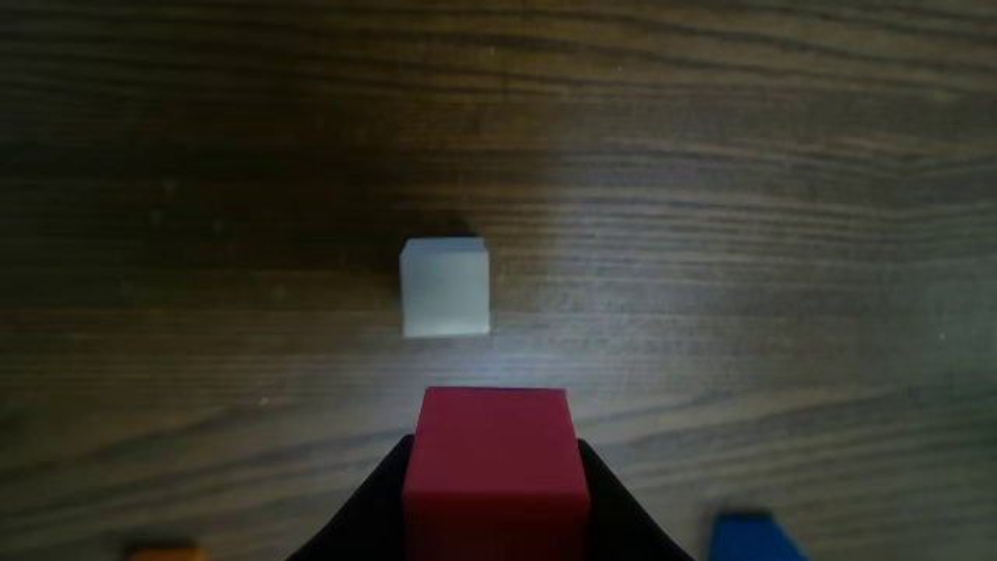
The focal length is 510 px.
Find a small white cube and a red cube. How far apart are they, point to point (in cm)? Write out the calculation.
Small white cube: at (444, 262), depth ≈ 14.7 cm
Red cube: at (496, 490), depth ≈ 6.9 cm
Difference in the image plane ≈ 3.7 cm
Depth difference = 14.7 - 6.9 = 7.8 cm
Straight-line distance = sqrt(difference in the image plane^2 + depth difference^2) = sqrt(3.7^2 + 7.8^2) = 8.6 cm
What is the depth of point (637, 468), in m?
0.201
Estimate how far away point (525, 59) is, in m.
0.161
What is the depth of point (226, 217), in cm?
16.6
